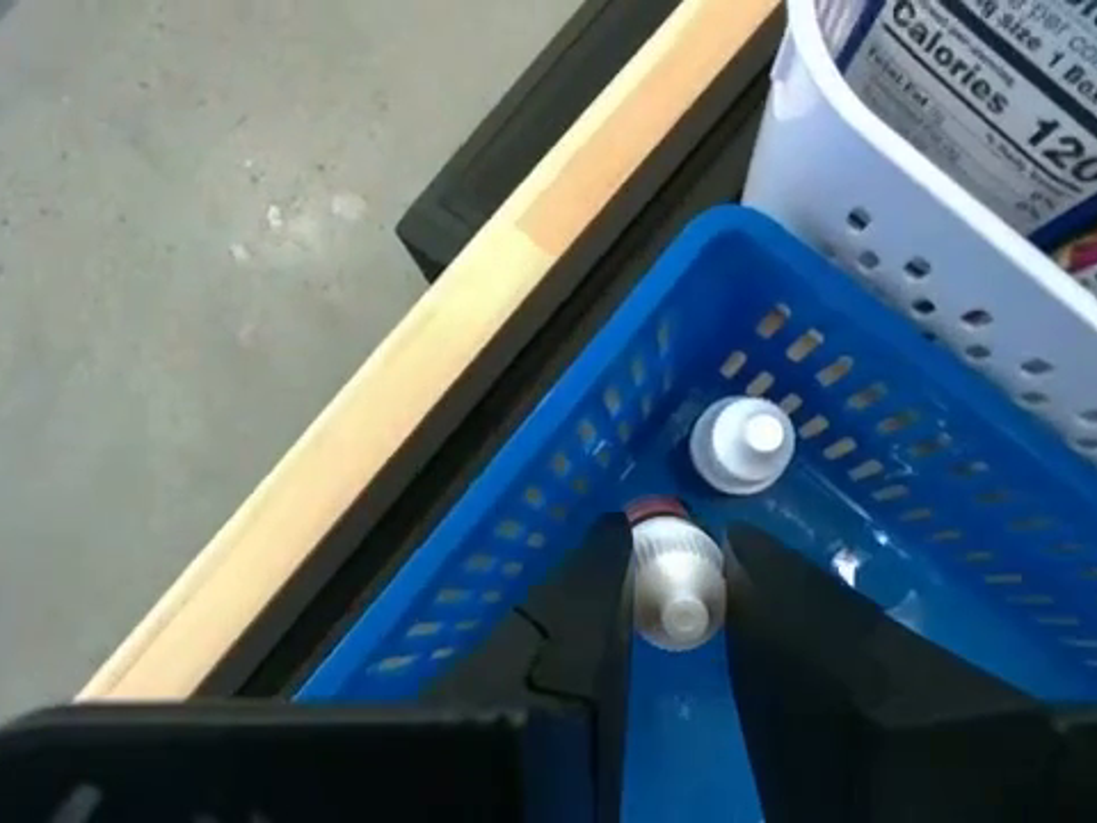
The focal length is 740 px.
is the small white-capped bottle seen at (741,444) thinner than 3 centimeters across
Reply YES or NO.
YES

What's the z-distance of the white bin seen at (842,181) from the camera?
Maybe 9.8 centimeters.

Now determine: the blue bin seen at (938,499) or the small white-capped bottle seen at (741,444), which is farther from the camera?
Farther: the blue bin

